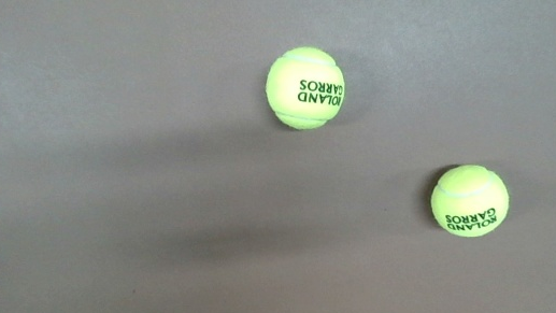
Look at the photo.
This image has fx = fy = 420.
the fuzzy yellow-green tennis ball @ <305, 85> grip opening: 0.064 meters.
